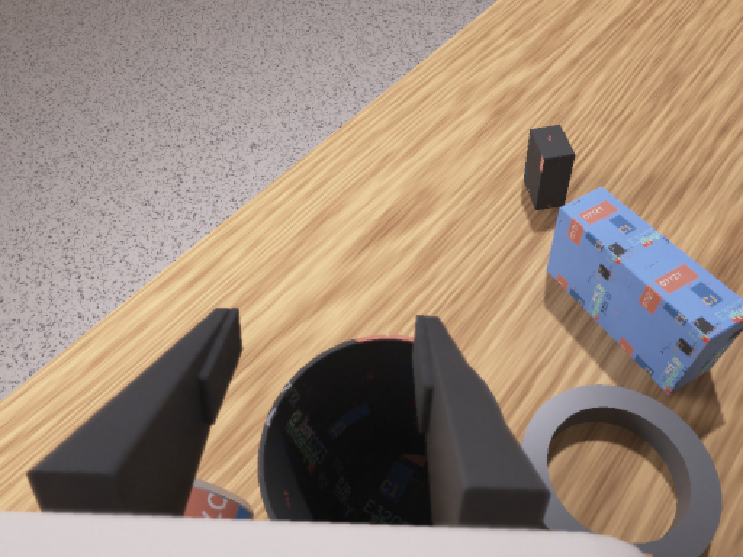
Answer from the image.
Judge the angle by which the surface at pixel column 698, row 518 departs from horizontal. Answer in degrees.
0°
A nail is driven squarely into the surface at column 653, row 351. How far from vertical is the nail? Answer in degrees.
90°
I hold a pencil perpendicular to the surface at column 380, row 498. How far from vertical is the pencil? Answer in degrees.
0°
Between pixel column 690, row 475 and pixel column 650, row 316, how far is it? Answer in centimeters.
9 centimeters
